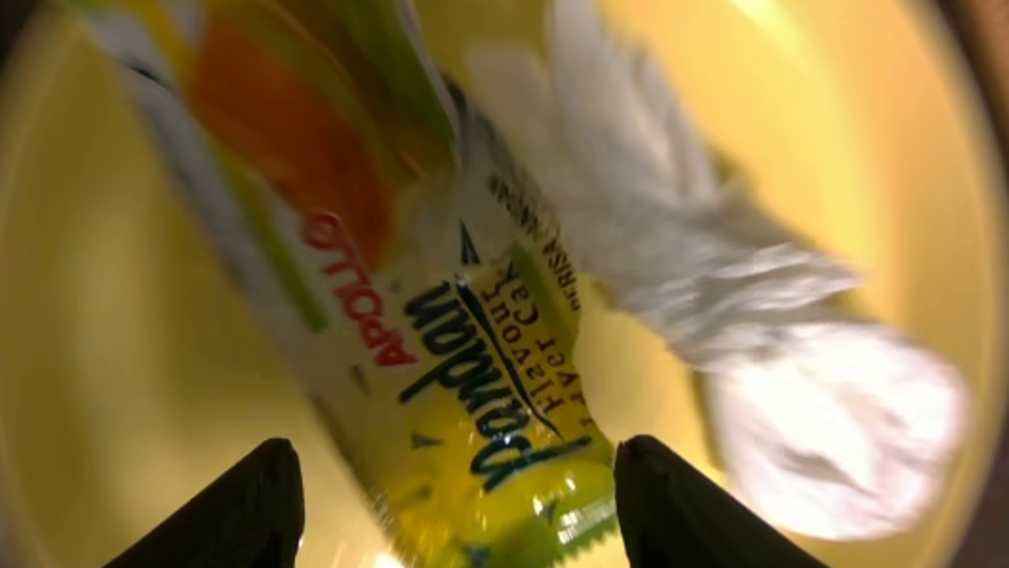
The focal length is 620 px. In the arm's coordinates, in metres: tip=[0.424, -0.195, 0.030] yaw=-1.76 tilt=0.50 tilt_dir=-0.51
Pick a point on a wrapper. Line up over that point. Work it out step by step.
Wrapper: at (366, 204)
Spot straight below the gripper: (433, 439)
Offset right in the picture ≈ -0.012 m
Offset up in the picture ≈ 0.041 m
Picture right, in the arm's axes = (cos(yaw), sin(yaw)) = (cos(-1.76), sin(-1.76)) = (-0.188, -0.982)
Picture up, in the arm's axes = (-sin(yaw), cos(yaw)) = (0.982, -0.188)
Move = offset right × picture right + offset up × picture up = -0.012 × (-0.188, -0.982) + 0.041 × (0.982, -0.188) = (0.043, 0.004) m
Target = tip + move = (0.424, -0.195) + (0.043, 0.004) = (0.467, -0.191) m
Length of the move = √(0.043² + 0.004²) = 0.043 m
Lined up already (within 0.02 m)? 0.043 ≥ 0.02, so no
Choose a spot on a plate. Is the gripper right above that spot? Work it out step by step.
Plate: at (130, 389)
Spot straight below the gripper: (433, 439)
Offset right in the picture ≈ -0.053 m
Offset up in the picture ≈ 0.008 m
Picture right, in the arm's axes = (cos(yaw), sin(yaw)) = (cos(-1.76), sin(-1.76)) = (-0.188, -0.982)
Picture up, in the arm's axes = (-sin(yaw), cos(yaw)) = (0.982, -0.188)
Move = offset right × picture right + offset up × picture up = -0.053 × (-0.188, -0.982) + 0.008 × (0.982, -0.188) = (0.018, 0.051) m
Target = tip + move = (0.424, -0.195) + (0.018, 0.051) = (0.442, -0.144) m
Length of the move = √(0.018² + 0.051²) = 0.054 m
Lined up (within 0.02 m)? 0.054 ≥ 0.02, so no
